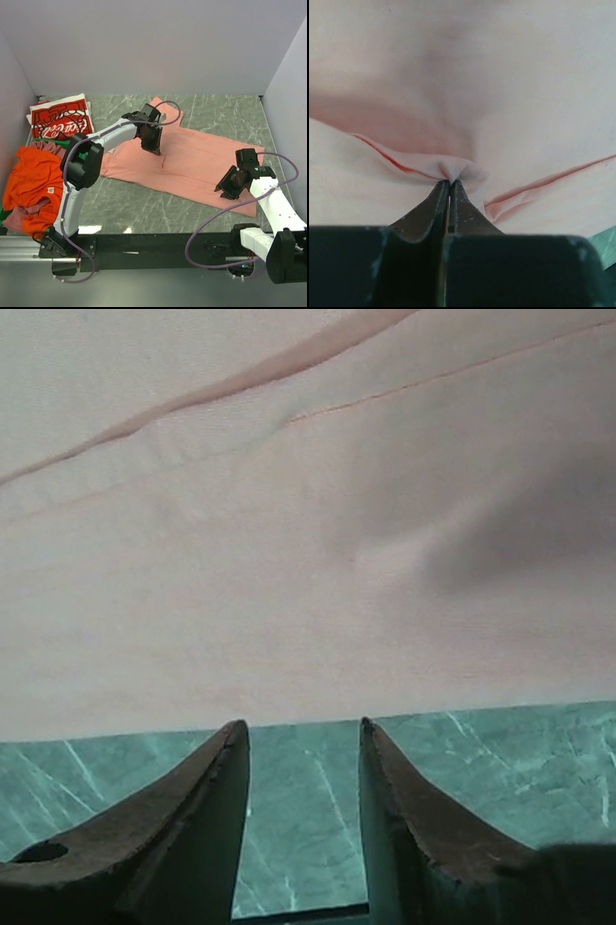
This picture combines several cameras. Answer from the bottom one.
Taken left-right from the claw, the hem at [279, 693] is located 1.1 cm left.
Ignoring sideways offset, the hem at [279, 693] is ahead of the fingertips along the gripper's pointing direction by 5.1 cm.
